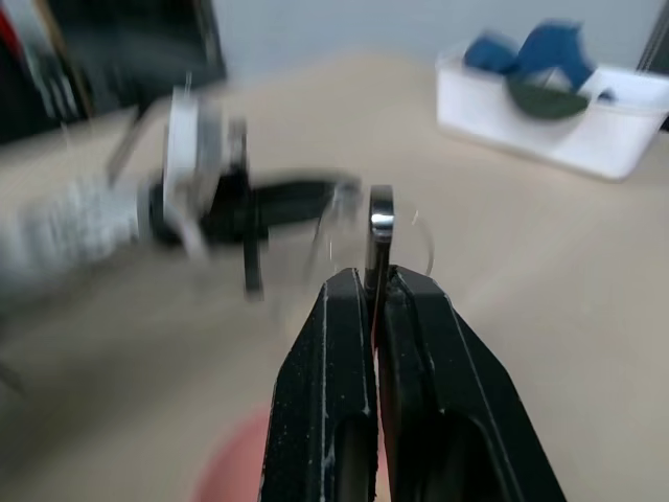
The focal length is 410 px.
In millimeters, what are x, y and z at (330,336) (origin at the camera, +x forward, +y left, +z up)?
(66, 0, -14)

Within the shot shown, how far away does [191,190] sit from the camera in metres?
0.25

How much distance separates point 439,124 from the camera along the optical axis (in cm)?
57.3

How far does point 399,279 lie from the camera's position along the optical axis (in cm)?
8.3

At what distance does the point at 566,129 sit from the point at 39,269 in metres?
0.52

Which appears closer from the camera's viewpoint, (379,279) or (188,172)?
(379,279)

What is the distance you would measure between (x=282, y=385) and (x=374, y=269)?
2.7 centimetres

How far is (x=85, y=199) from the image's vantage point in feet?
0.92

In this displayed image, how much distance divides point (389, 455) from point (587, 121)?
48.7cm

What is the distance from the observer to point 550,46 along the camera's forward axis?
19.47 inches

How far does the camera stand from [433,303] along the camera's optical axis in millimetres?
74

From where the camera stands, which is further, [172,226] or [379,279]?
[172,226]

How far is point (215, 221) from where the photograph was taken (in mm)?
271

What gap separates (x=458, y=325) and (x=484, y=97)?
1.637ft

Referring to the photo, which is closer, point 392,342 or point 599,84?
point 392,342

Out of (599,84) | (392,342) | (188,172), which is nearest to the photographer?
(392,342)

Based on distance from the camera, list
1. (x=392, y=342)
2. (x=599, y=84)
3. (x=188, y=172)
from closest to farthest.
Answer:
(x=392, y=342), (x=188, y=172), (x=599, y=84)

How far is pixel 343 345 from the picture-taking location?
6.4 centimetres

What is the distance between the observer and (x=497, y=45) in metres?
0.48

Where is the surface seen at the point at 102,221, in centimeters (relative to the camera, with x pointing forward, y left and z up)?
(27.5, 15.4, 2.0)

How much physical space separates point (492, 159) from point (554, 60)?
13.4 cm

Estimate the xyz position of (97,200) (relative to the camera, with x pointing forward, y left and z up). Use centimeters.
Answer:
(27.9, 16.0, 3.4)

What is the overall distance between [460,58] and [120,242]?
0.49 m
